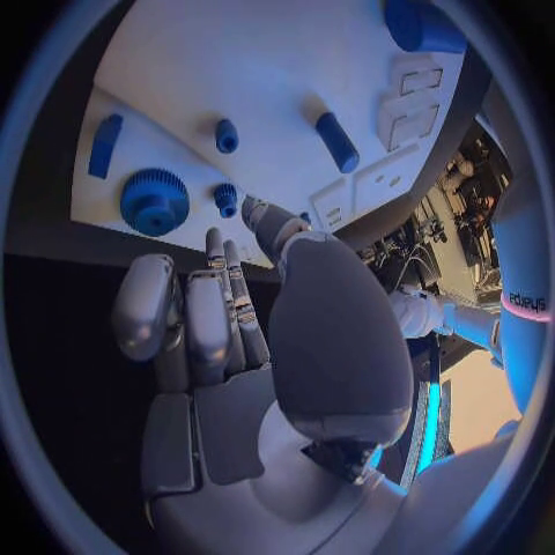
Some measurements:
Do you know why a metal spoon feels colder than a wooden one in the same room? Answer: Metal conducts heat away from the skin faster than wood does, so it feels colder even at the same temperature.
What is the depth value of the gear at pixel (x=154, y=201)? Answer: 9.3 cm
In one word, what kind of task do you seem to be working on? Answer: Assembly
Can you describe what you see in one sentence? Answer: A grey robotic hand reaches towards a white board fitted with blue gears and pegs, with another robot arm and some cluttered equipment off to the right.
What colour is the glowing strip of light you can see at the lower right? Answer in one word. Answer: Cyan
